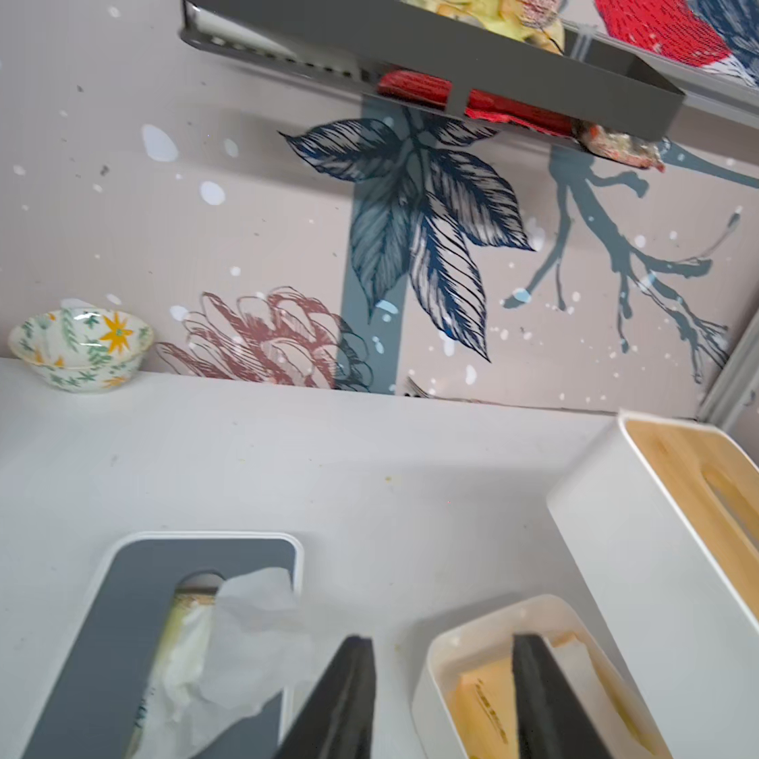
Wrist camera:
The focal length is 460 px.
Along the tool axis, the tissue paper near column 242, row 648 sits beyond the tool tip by 3.8 inches.
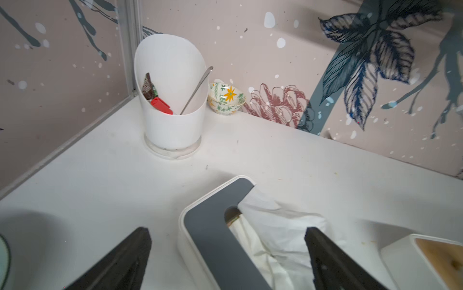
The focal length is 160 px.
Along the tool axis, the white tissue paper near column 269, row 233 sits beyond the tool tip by 2.5 inches.
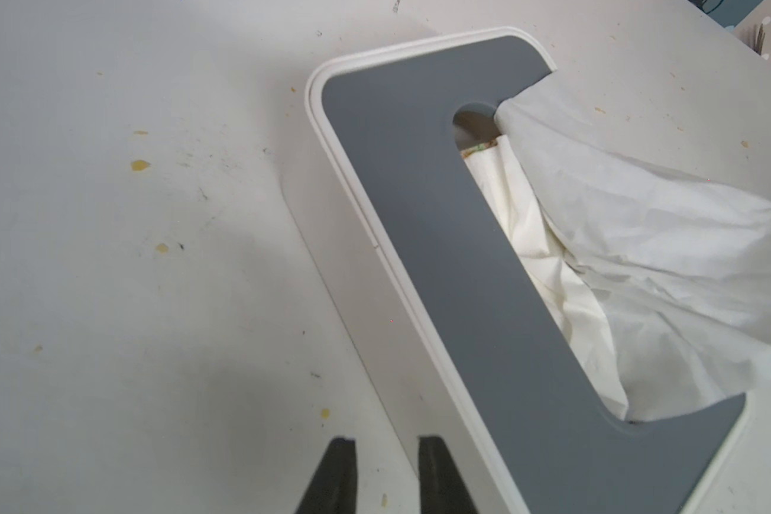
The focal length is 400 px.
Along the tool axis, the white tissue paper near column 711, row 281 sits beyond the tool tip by 2.0 inches.
